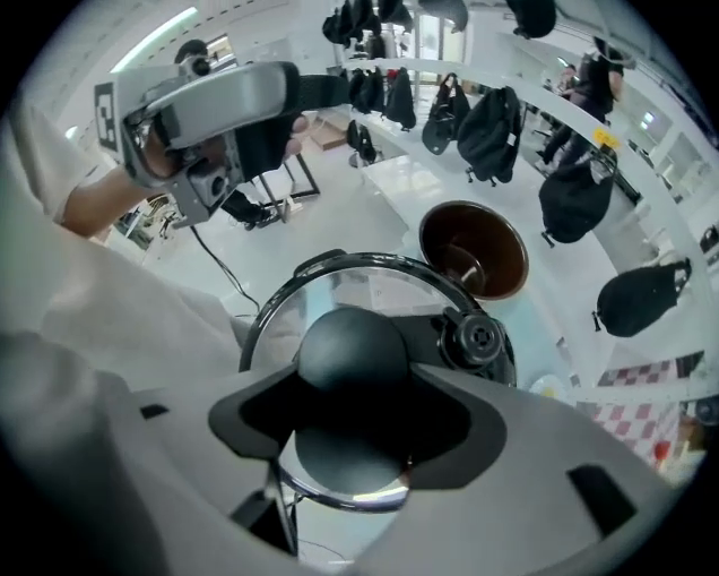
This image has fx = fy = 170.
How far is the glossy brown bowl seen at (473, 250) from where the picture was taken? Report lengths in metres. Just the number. 0.366
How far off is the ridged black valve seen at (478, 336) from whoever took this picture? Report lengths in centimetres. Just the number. 10.5
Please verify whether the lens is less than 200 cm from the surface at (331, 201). yes
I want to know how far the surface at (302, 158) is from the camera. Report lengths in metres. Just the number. 1.209
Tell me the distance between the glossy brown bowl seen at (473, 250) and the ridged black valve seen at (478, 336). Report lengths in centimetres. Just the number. 34.7
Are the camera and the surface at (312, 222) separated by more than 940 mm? yes
